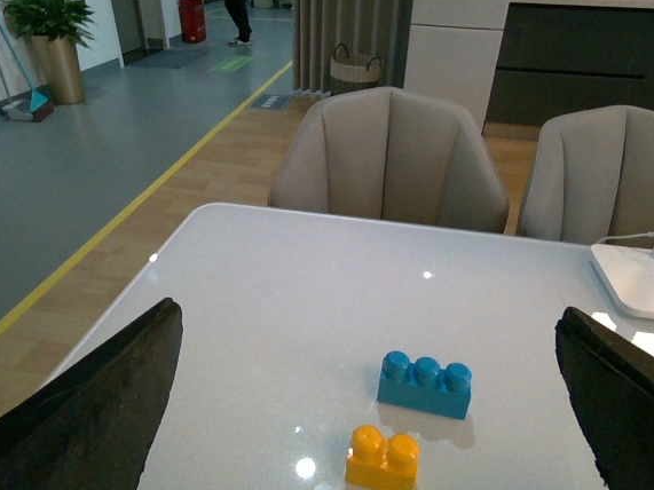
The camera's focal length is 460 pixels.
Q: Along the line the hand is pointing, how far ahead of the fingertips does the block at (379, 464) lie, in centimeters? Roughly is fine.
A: 16
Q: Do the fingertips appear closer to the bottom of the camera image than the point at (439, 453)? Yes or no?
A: No
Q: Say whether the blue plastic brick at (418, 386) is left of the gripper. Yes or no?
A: No
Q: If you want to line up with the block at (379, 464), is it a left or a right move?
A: right
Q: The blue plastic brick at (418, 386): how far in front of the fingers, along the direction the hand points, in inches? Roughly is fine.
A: 10
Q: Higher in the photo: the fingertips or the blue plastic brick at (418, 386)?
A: The fingertips
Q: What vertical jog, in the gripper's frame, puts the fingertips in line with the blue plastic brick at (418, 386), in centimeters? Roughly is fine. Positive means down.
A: 31
